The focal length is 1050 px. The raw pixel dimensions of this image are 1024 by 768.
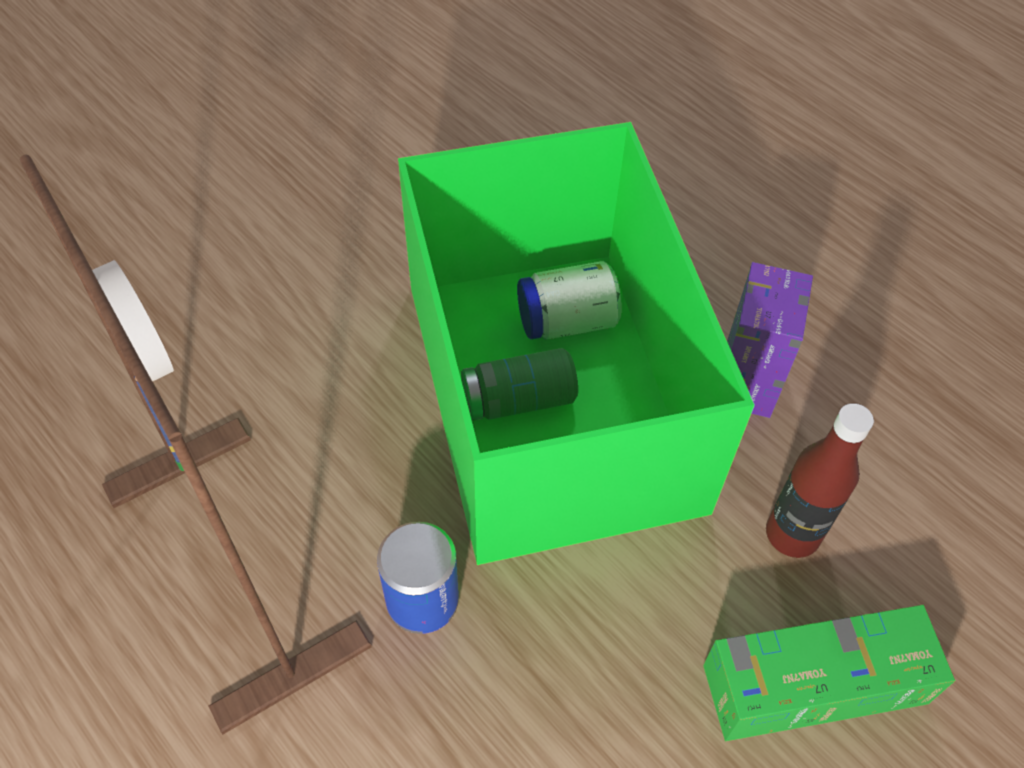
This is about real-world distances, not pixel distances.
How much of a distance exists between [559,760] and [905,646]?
34.1 centimetres

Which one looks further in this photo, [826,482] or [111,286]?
[826,482]

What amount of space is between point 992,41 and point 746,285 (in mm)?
778

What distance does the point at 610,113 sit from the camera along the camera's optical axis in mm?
1482

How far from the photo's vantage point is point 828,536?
3.674ft

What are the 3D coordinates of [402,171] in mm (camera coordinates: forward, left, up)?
(1106, 116, 224)

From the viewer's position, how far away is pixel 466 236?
1235 millimetres

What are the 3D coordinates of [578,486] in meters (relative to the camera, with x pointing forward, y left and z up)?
(1.000, -0.064, -0.098)

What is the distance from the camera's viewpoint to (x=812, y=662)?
3.175 feet

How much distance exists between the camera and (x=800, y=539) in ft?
3.512

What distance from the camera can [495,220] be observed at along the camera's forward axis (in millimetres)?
1224

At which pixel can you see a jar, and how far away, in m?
[569,301], 1.198 m

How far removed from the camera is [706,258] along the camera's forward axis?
133.5cm

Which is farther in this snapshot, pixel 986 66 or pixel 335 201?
pixel 986 66

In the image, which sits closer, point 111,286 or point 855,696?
point 111,286

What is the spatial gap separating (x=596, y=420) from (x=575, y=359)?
87 millimetres

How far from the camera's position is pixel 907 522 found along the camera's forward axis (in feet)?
3.710

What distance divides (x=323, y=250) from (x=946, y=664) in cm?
85.3

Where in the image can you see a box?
[826, 672]
